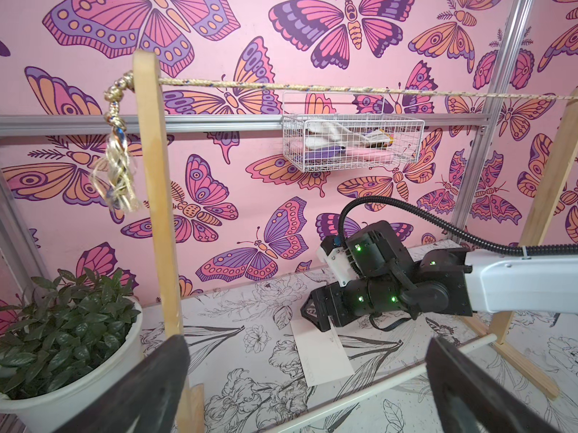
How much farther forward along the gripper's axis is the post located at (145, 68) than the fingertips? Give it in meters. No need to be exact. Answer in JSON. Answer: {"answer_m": 0.10}
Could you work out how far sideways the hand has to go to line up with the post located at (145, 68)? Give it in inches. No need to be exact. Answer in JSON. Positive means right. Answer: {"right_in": -4}
